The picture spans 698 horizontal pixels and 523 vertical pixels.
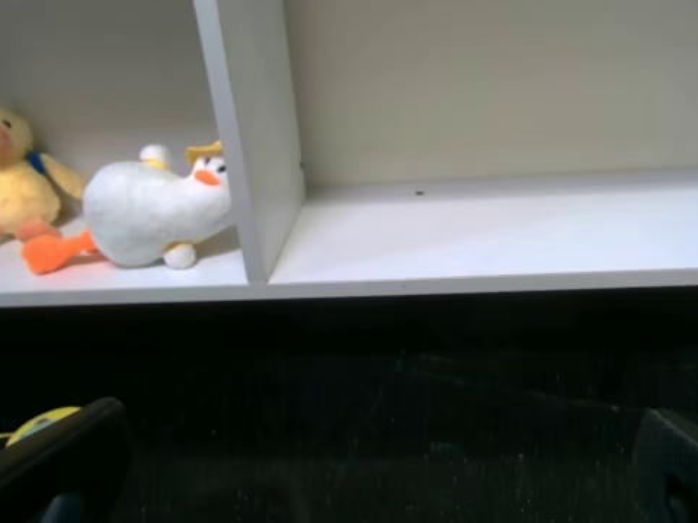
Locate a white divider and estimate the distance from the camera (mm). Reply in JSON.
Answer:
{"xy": [250, 138], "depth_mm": 297}

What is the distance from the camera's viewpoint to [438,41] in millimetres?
426

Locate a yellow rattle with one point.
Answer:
(32,426)

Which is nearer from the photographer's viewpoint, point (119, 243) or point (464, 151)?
point (119, 243)

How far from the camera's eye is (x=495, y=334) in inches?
15.14

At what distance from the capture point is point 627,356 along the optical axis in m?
0.352

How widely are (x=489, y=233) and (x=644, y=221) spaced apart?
123 millimetres

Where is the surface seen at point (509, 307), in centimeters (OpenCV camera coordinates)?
(14.1, 4.0, 41.6)

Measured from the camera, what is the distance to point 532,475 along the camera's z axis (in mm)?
275

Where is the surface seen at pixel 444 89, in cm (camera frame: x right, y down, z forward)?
(8.9, -16.1, 44.5)

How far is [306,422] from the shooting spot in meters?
0.325

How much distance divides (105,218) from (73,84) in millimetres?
184

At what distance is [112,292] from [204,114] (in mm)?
199

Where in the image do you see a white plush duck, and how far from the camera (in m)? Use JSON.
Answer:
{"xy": [156, 211], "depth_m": 0.332}

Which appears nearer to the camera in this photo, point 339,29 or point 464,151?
point 339,29

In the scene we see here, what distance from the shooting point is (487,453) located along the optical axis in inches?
11.44

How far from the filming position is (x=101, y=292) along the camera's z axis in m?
0.336

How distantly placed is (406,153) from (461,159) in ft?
0.184

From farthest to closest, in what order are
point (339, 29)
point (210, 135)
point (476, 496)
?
point (210, 135) > point (339, 29) > point (476, 496)

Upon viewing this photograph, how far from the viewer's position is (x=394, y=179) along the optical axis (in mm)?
489
